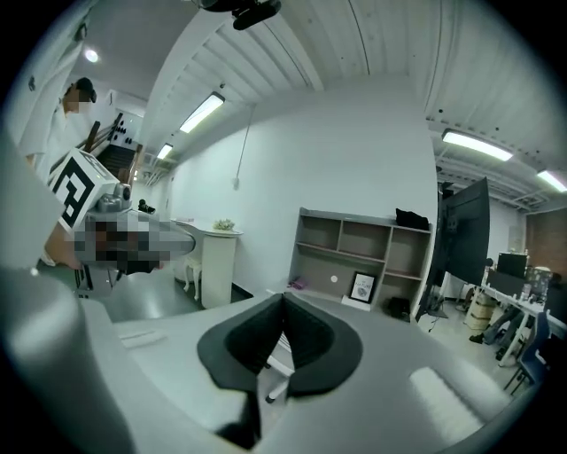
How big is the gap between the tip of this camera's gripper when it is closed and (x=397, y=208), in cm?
94.6

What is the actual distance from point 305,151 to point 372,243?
3.090 ft

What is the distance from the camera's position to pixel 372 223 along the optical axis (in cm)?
74.9

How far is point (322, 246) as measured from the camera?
0.984 m

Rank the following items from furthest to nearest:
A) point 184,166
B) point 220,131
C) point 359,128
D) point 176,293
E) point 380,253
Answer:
point 184,166
point 220,131
point 176,293
point 359,128
point 380,253

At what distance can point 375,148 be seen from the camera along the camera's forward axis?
806mm

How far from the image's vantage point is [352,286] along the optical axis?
0.859 meters

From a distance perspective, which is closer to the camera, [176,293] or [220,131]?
[176,293]

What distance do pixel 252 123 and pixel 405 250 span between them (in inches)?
84.25

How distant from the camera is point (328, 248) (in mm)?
924

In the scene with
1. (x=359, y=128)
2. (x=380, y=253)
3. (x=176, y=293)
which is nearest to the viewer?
(x=380, y=253)

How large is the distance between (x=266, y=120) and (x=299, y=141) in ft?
2.250

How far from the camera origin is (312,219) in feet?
3.383

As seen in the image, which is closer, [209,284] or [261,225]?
[209,284]

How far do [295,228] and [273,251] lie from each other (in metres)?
0.308

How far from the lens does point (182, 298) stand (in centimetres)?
107.5

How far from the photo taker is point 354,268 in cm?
86.5

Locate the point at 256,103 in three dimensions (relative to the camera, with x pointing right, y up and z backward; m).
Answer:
(-0.401, 1.843, -1.550)

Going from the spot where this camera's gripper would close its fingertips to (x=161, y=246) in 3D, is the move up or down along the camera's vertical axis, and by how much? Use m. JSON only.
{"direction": "up", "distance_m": 0.032}

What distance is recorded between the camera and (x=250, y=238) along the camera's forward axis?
1.385 meters

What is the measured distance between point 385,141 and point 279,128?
3.492ft

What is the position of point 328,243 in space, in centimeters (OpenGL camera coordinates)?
(33.1, -11.9, -96.0)

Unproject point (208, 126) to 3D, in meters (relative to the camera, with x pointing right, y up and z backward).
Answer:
(-1.517, 2.049, -2.129)

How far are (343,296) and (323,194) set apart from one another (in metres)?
0.784

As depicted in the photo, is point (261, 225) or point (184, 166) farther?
point (184, 166)

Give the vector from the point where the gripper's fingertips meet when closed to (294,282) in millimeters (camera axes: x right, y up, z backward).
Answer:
(93, -376, -893)

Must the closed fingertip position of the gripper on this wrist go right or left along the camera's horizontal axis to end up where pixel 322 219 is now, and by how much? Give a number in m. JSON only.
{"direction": "right", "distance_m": 0.299}
